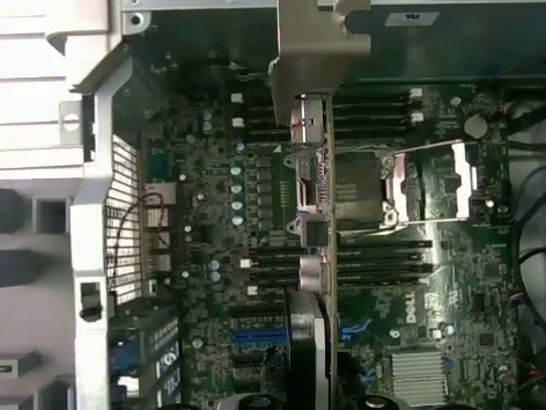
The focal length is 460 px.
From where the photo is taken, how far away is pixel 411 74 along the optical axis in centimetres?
37.6

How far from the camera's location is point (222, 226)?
383mm

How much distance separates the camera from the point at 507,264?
1.241 ft

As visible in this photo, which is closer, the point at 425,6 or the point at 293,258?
the point at 425,6

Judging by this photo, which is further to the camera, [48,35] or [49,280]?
[49,280]

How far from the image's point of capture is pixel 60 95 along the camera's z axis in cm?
41.6

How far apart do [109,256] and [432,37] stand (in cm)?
25.0

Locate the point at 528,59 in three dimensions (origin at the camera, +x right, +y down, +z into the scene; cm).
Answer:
(19.6, -11.2, 34.6)

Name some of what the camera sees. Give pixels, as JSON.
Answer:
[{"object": "gpu", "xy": [326, 214]}]

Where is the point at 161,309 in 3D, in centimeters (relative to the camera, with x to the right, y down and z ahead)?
(-8.3, 7.8, 33.8)

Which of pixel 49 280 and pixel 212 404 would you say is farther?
pixel 49 280

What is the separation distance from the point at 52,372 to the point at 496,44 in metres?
0.434

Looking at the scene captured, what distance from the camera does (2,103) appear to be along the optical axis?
416mm

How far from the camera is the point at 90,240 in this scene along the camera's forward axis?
23.3 centimetres

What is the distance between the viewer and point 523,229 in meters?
0.390

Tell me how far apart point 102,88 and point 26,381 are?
0.276 m

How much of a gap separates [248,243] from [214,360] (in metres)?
0.101

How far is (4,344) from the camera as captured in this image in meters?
0.390
